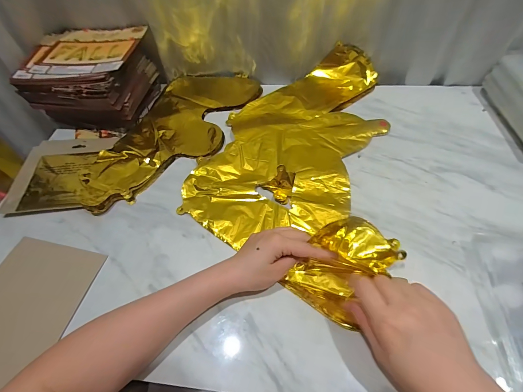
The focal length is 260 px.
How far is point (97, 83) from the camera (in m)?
0.511
